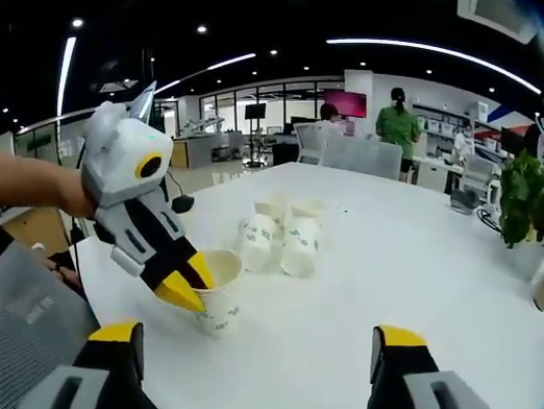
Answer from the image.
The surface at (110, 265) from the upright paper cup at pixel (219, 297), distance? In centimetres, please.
I'd say 31.4 cm.
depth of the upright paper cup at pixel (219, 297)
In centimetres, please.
The camera is 19.3 cm from the upright paper cup at pixel (219, 297).
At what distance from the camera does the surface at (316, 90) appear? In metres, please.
Estimated at 5.265 m.
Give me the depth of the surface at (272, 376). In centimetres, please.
Approximately 18.1 cm.
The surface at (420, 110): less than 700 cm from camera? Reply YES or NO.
YES
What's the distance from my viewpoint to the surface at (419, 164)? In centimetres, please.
221.3 cm.
